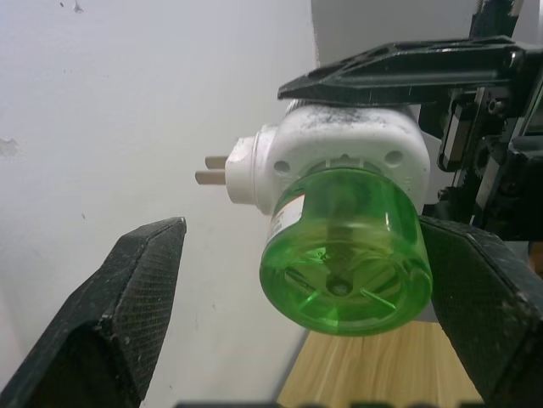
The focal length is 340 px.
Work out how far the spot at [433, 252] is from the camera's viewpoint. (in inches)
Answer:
Close to 3.4 in.
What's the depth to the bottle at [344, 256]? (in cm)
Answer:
The camera is 8.0 cm from the bottle at [344, 256].
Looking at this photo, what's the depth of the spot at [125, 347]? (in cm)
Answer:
Somewhere near 6.2 cm.
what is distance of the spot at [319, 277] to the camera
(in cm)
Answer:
That's 8.5 cm.
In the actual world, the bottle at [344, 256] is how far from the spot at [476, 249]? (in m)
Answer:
I get 0.028 m.
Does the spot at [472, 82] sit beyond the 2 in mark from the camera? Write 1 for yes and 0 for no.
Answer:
1
